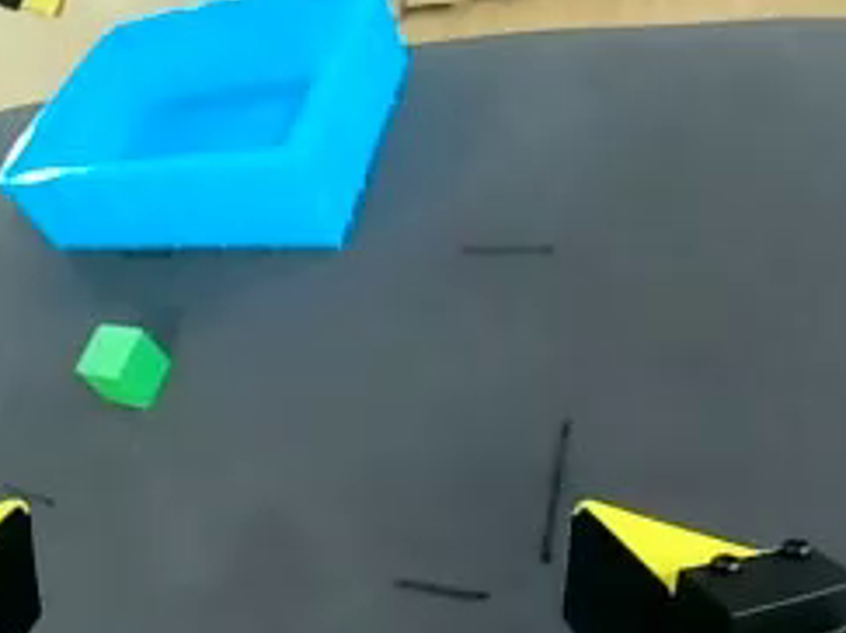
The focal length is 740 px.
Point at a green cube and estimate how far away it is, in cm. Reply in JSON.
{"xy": [123, 363], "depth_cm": 35.2}
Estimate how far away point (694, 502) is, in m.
0.234
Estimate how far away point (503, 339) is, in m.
0.314
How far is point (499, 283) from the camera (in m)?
0.334
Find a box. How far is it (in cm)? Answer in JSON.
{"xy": [214, 130], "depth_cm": 50.4}
